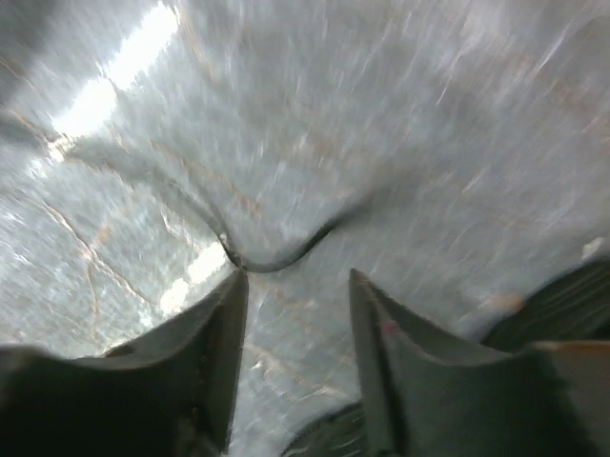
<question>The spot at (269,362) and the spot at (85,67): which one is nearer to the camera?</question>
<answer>The spot at (85,67).</answer>
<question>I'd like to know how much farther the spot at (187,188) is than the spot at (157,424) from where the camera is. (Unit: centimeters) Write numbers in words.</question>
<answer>Eleven centimetres.</answer>
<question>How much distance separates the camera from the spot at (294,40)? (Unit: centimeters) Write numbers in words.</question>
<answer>Sixteen centimetres.</answer>
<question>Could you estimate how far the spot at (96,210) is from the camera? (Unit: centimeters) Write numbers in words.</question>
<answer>Seventeen centimetres.</answer>
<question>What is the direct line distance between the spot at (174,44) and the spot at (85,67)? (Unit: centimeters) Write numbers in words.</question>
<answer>Four centimetres.</answer>
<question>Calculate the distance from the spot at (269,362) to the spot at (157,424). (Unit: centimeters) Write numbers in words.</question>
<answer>Fifteen centimetres.</answer>
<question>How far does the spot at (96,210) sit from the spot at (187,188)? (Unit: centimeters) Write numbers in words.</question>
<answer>Four centimetres.</answer>
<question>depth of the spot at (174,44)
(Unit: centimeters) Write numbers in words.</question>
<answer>Sixteen centimetres.</answer>
